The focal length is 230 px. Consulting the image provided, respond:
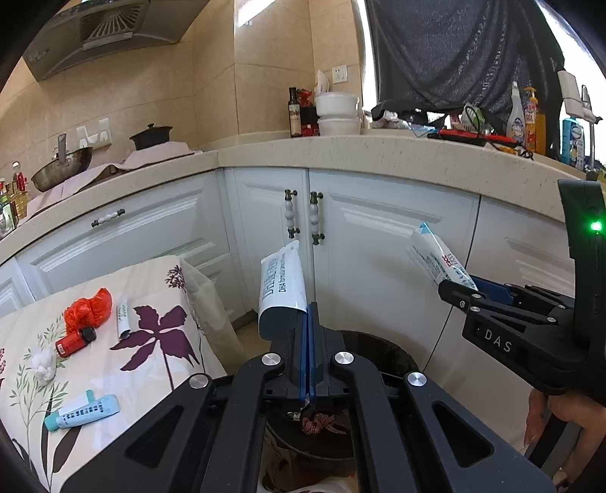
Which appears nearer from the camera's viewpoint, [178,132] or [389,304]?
[389,304]

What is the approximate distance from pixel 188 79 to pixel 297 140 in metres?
1.101

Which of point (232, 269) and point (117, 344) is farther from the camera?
point (232, 269)

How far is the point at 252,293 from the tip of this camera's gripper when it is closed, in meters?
0.862

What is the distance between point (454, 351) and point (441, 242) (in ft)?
1.004

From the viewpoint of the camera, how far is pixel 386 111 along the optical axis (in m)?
0.737

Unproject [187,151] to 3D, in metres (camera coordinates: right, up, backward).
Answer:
(-0.442, 0.381, -0.722)

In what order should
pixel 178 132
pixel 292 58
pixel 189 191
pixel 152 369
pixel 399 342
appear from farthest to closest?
pixel 178 132
pixel 292 58
pixel 189 191
pixel 399 342
pixel 152 369

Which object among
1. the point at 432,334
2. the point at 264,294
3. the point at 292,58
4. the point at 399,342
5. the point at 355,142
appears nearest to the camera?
the point at 264,294

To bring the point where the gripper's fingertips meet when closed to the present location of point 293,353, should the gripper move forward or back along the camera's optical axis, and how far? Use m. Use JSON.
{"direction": "back", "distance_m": 0.045}

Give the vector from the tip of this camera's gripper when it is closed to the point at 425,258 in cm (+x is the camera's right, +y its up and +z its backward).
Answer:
(11.7, 3.1, -7.6)

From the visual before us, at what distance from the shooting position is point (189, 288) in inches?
16.86

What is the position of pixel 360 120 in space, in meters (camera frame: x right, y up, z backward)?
(0.223, 0.558, -0.832)

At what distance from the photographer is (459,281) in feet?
0.557

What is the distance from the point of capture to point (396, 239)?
0.388 meters

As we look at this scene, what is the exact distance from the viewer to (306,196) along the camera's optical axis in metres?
0.503

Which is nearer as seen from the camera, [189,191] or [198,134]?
[189,191]

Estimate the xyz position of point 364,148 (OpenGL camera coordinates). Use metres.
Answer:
(0.090, 0.166, -0.331)

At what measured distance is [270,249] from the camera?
2.303 feet

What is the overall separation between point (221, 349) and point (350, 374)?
21.68 inches

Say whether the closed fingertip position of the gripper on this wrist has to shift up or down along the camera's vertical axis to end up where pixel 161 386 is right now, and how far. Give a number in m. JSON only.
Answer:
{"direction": "down", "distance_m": 0.087}

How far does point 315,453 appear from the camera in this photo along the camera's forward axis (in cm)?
29.1

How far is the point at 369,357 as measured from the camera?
1.407 feet

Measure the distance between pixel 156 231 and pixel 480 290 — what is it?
0.791 metres

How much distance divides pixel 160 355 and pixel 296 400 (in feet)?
0.665

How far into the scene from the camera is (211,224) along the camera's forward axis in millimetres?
770

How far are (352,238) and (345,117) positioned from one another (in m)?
0.602
